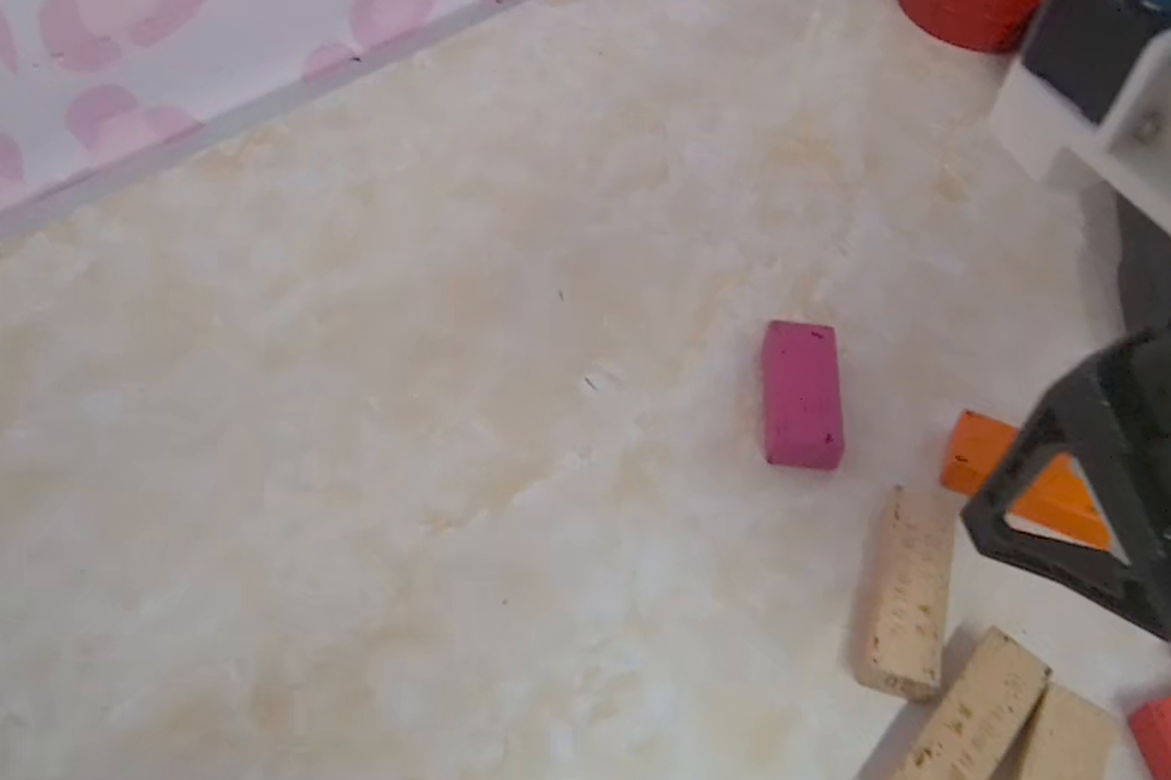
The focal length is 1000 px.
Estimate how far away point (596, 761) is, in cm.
32.4
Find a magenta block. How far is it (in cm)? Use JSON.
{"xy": [797, 346], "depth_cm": 41.1}
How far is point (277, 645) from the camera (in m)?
0.334
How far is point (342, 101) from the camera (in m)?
0.487
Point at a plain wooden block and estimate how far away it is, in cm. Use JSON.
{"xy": [954, 755], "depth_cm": 32.2}
